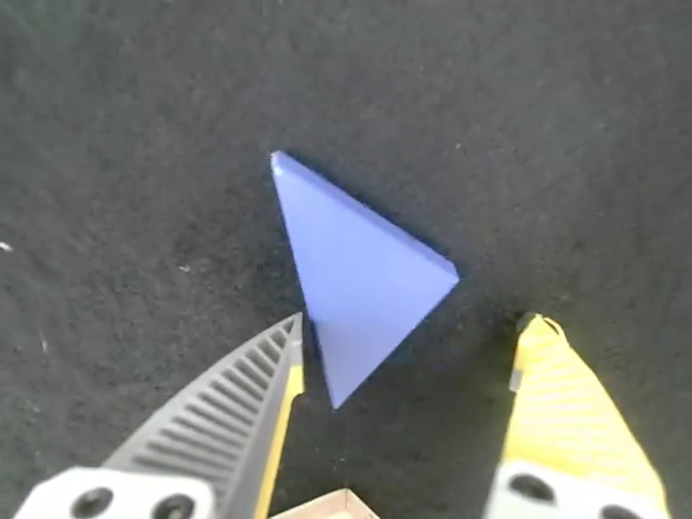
Quick one: depth of the violet triangle at (358, 270)? In cm, please. Just the number. 10.7
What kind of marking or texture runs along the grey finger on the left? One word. Ridges
How far do you reckon pixel (313, 261) is from the violet triangle at (358, 270)? In cm, please. Just the number. 1.0
distance from camera to pixel (267, 410)? In cm, please. Just the number. 9.5
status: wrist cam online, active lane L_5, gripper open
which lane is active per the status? Lane L_5
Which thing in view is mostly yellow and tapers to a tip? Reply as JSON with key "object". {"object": "gripper finger"}
Please determine how far apart pixel (97, 83) and pixel (615, 366) are. In cm, please. Just the number. 13.0
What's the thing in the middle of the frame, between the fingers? It's a flat blue triangular piece.
